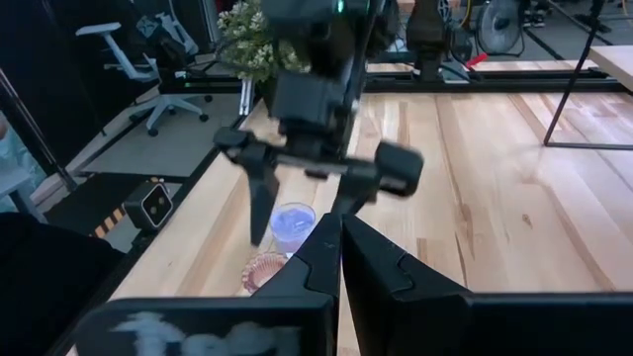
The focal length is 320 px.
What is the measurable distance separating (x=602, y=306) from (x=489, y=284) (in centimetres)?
32.7

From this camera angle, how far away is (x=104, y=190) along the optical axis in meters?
1.900

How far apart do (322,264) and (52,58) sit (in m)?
2.617

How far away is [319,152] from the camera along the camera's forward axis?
0.280m

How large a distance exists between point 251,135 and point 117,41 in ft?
8.125

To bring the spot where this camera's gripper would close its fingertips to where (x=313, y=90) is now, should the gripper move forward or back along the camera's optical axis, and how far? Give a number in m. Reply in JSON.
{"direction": "forward", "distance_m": 0.124}

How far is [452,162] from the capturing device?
480 mm

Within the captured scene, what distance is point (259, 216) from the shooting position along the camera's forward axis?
282 millimetres

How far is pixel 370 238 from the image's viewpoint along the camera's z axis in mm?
85

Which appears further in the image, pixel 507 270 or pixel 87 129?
pixel 87 129

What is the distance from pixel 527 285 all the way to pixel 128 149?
8.233 feet

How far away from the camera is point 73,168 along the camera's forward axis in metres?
2.056

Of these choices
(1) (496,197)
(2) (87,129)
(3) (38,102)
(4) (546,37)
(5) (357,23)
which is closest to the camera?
(5) (357,23)

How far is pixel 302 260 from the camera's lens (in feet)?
0.238

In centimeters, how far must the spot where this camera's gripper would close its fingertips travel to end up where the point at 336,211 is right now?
16.2

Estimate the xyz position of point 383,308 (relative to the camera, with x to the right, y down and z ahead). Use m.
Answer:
(0.014, 0.027, 0.066)

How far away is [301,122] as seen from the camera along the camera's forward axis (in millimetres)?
244

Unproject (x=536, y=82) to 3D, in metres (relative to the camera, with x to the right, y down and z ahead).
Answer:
(0.444, -0.191, 0.641)

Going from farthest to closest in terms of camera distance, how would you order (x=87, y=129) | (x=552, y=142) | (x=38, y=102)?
(x=87, y=129)
(x=38, y=102)
(x=552, y=142)

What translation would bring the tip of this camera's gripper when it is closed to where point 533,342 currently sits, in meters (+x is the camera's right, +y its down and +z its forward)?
(0.014, 0.000, -0.073)

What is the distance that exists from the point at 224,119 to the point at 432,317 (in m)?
2.640

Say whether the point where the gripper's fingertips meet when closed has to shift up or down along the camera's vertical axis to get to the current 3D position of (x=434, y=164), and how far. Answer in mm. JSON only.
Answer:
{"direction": "up", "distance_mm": 38}

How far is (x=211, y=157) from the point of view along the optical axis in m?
0.546

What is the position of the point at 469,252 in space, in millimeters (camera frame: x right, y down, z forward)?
(167, 81, 349)

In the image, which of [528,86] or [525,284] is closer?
[525,284]

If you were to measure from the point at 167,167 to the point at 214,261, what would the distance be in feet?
6.175

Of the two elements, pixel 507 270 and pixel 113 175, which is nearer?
pixel 507 270
